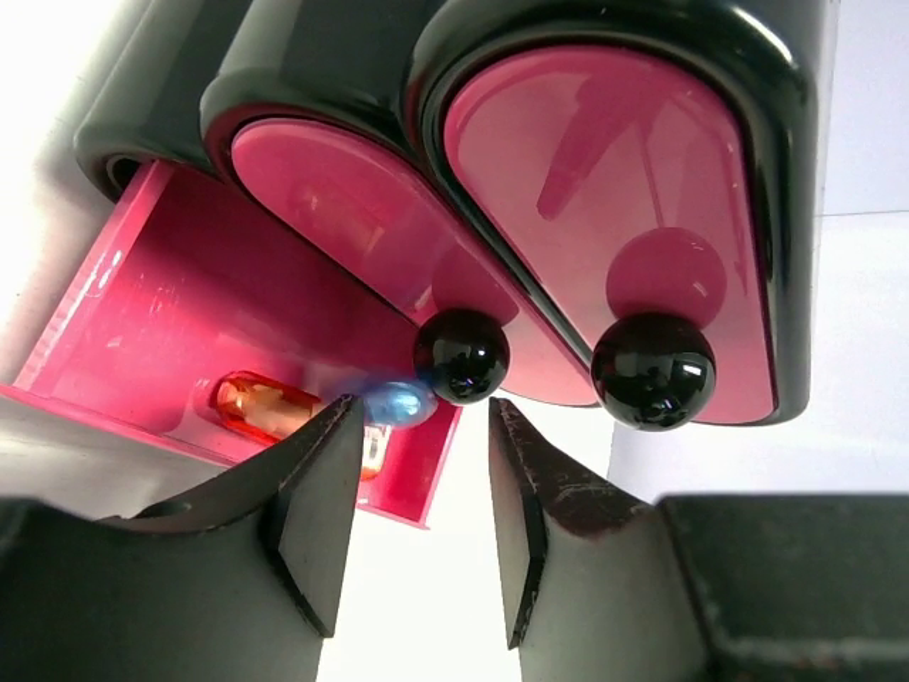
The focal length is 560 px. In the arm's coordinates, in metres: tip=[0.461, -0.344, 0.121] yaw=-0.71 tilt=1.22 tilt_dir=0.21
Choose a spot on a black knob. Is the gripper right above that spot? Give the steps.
Black knob: pixel (651, 368)
Where the gripper would land: (221, 389)
Offset right in the picture ~ 0.019 m
Offset up in the picture ~ 0.012 m
Picture right, in the arm's axes = (cos(yaw), sin(yaw)) = (cos(-0.71), sin(-0.71)) = (0.758, -0.652)
Picture up, in the arm's axes = (-sin(yaw), cos(yaw)) = (0.652, 0.758)
Move = offset right * picture right + offset up * picture up = 0.019 * (0.758, -0.652) + 0.012 * (0.652, 0.758) = (0.022, -0.003) m
Target = tip + move = (0.461, -0.344) + (0.022, -0.003) = (0.483, -0.347) m
Distance to move = sqrt(0.022**2 + (-0.003)**2) = 0.022 m
Lined up (within 0.02 m)? 0.022 >= 0.02, so no
